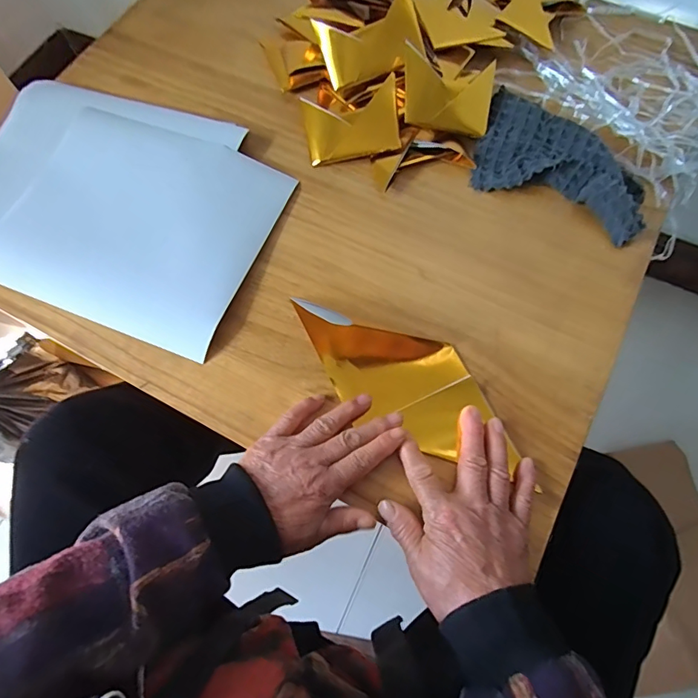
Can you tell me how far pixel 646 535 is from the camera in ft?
1.343

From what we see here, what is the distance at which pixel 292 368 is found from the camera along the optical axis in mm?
417

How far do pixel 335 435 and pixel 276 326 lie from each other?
0.379ft

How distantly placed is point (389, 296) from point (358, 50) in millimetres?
268

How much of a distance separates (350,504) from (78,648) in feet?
0.615

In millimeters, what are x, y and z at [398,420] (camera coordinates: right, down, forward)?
(41, 58, 387)

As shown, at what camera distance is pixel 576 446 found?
0.385m

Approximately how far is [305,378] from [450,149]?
0.282 metres

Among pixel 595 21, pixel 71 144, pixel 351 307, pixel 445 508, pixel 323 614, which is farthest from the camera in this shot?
pixel 323 614

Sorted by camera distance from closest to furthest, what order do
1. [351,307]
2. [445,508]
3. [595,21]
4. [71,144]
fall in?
1. [445,508]
2. [351,307]
3. [71,144]
4. [595,21]

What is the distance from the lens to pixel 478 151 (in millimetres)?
491

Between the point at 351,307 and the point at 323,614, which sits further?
the point at 323,614

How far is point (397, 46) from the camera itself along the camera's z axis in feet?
1.606

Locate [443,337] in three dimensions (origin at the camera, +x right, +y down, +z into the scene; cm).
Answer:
(8.4, -1.1, 42.3)

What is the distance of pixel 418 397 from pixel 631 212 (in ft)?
0.871

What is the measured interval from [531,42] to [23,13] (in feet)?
3.466

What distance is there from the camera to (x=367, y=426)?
0.383 metres

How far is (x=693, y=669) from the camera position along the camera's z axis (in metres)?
0.744

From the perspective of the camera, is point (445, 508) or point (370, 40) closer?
point (445, 508)

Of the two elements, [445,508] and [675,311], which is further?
[675,311]

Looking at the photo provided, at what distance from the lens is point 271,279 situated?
449mm

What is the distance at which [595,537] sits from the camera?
16.93 inches

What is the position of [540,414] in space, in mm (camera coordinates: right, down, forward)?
(159, 55, 395)
